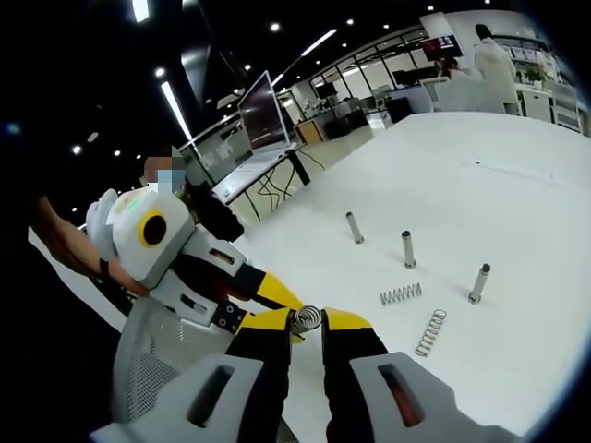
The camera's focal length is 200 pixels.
From this vantage point, how far off is the spot at (279,278)? A rough figure will do. Say it as you would aloud.
Thirty-five centimetres
Is the gap between the camera and the spot at (362,93) smaller than 200 centimetres?
No
distance camera the spot at (329,328)
A rough figure will do. Say it as you would aloud.
Eight centimetres
Tell me the distance between the camera and the spot at (444,305). A rough figure will do. Say it as you would aloud.
Seventeen centimetres
Please verify whether the lens is less than 60 centimetres from the spot at (400,197).
Yes
Work out how far the spot at (467,223) is from the camera's viewpoint. A rough figure will do. Say it as you would aloud.
Twenty-two centimetres
